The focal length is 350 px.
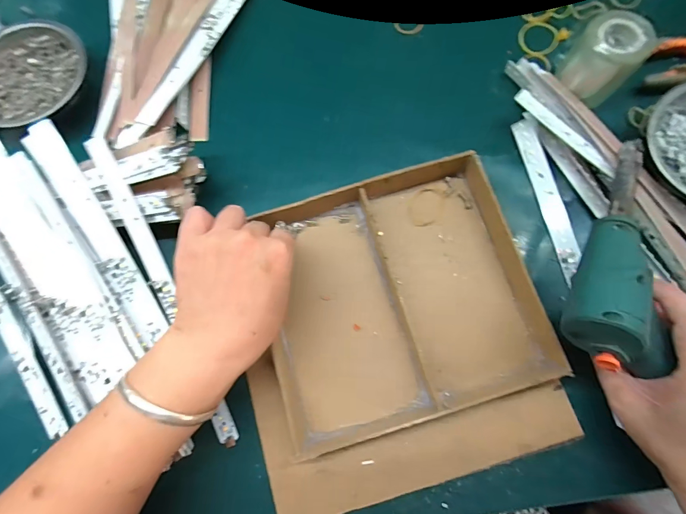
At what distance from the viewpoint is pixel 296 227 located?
33.1 centimetres

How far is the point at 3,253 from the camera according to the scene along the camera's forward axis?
306mm

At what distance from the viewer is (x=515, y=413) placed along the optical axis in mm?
288

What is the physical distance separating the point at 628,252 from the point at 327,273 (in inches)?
8.82

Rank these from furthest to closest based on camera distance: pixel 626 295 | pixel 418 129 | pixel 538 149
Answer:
1. pixel 418 129
2. pixel 538 149
3. pixel 626 295

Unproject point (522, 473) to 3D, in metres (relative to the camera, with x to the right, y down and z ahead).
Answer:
(0.145, 0.175, 0.279)

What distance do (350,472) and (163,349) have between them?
180 millimetres

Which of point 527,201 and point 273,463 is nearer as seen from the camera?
point 273,463

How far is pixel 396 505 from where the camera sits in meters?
0.277

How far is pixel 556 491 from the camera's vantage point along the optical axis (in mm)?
274

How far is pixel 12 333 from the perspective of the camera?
0.313 meters

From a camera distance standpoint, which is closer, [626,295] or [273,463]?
[626,295]

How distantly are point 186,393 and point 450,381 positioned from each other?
208 mm

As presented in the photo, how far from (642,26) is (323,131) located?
0.293m

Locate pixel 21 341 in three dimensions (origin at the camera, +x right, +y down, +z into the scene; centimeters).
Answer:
(-28.9, 7.6, 31.1)

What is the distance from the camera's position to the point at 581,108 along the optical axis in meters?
0.333

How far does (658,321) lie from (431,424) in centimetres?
17.8

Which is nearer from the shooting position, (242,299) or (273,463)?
(242,299)

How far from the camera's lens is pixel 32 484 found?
7.78 inches

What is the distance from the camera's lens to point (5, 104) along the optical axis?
366 mm

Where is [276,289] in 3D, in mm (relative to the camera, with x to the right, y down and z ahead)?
(-46, 23, 237)

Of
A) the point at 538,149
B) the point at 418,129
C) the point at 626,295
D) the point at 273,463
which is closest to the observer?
the point at 626,295

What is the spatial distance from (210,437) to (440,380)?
20.2 centimetres
